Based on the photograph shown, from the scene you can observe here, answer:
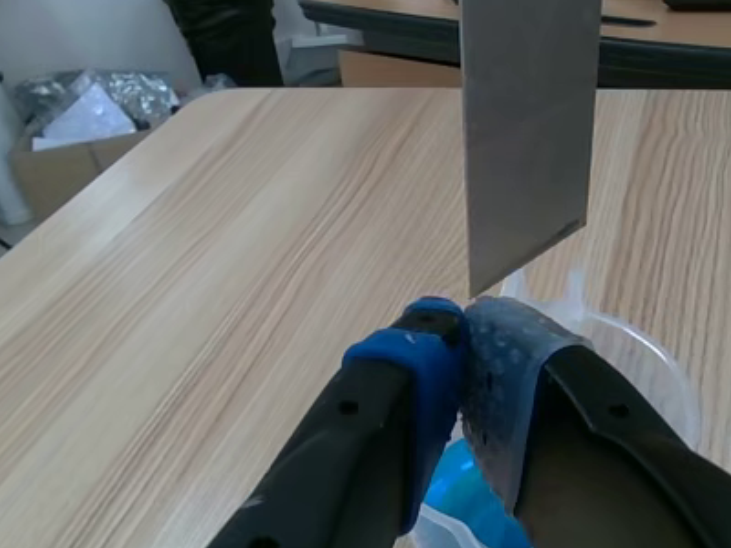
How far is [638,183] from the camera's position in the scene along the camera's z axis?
0.45 metres

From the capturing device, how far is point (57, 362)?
0.40 metres

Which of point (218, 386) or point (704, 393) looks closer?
point (704, 393)

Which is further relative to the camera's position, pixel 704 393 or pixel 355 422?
pixel 704 393

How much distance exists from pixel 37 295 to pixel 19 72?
2.09 m

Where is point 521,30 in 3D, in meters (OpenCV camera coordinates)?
(0.032, -0.050, 0.151)

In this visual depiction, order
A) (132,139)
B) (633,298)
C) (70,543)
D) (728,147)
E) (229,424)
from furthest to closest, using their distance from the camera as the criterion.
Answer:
(132,139)
(728,147)
(633,298)
(229,424)
(70,543)

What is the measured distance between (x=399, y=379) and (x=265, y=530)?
35 millimetres

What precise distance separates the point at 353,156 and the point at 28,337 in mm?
259

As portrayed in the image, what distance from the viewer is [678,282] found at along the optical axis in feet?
1.22

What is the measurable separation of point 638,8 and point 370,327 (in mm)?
458

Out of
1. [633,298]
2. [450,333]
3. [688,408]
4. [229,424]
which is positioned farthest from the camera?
[633,298]

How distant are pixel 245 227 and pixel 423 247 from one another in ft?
0.42

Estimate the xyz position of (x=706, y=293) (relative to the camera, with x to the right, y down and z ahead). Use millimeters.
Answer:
(174, 10, 360)

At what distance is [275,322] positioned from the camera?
1.309 ft

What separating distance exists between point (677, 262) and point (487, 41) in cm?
28.0

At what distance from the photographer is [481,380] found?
0.12 m

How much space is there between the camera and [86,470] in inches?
12.98

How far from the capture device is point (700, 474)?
0.07m

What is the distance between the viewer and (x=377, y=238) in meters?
0.45

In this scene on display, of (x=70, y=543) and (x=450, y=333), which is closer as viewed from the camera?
(x=450, y=333)

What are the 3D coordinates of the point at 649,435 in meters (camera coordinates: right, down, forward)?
(0.034, 0.019, 0.084)

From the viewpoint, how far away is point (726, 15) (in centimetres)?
61.4
